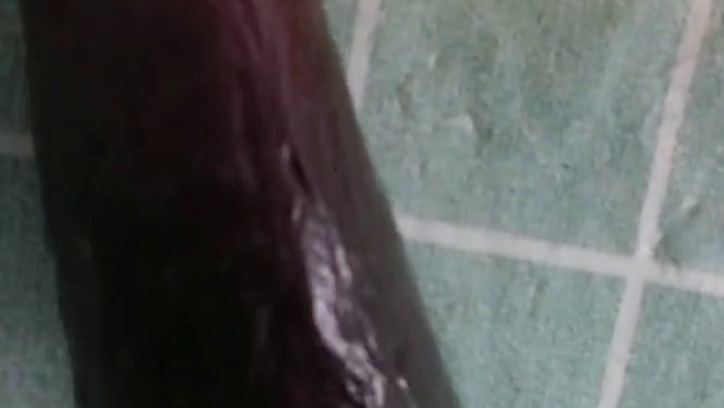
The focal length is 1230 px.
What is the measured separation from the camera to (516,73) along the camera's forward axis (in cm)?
15.8

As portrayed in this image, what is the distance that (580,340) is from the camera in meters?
0.166

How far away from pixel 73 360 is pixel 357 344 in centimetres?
3.0

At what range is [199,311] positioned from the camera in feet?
0.361

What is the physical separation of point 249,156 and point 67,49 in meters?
0.020

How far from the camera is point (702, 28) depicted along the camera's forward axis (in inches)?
6.54

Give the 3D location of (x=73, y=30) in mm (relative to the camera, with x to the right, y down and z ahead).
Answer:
(-26, -16, 113)

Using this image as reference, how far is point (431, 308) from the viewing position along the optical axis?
0.511 ft

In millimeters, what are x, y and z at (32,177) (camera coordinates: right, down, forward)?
(-37, -3, 139)

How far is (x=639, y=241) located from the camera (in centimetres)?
16.7

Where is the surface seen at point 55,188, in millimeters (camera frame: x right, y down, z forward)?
(-29, -1, 117)

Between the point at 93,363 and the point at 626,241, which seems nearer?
the point at 93,363

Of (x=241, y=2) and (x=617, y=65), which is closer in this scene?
(x=241, y=2)

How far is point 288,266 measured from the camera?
11.0 cm

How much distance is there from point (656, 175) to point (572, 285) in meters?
0.019

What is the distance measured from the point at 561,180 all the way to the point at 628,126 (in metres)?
0.012

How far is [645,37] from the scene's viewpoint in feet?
0.536

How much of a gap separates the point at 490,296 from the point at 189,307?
59mm

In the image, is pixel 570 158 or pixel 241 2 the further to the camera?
pixel 570 158

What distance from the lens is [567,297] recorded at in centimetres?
16.4

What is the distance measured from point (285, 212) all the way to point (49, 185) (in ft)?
0.080
